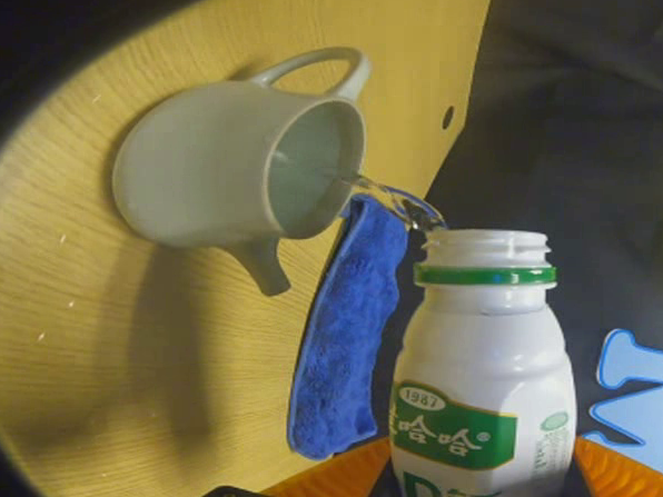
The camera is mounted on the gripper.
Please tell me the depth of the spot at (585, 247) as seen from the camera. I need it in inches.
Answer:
The camera is 17.2 inches from the spot at (585, 247).
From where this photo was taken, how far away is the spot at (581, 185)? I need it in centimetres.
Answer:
Looks like 46.5 centimetres.
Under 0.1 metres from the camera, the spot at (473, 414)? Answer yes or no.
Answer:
yes
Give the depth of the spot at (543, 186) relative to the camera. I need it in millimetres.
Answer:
Depth: 498 millimetres.
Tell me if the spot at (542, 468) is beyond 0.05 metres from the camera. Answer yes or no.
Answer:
yes
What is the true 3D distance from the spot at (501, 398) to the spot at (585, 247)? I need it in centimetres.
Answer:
They're about 52.4 centimetres apart.
